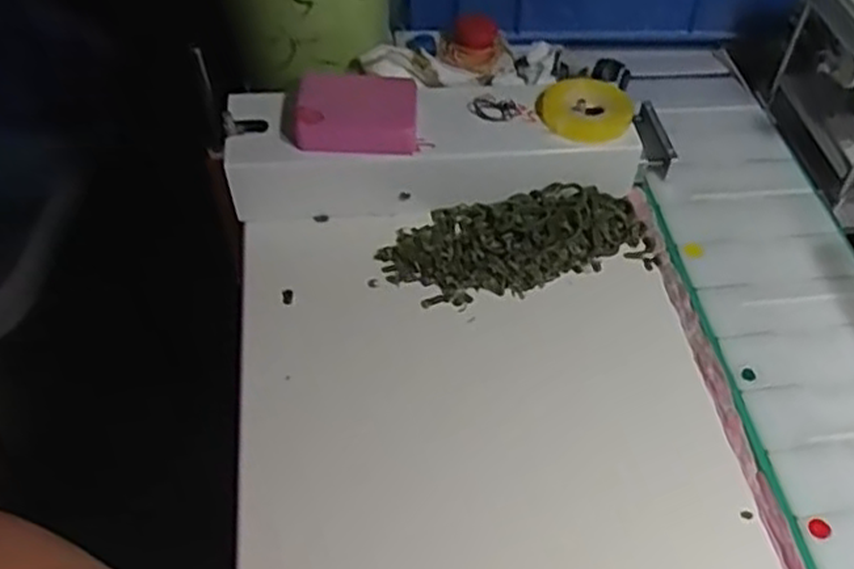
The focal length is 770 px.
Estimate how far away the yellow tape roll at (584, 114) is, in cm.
49.7
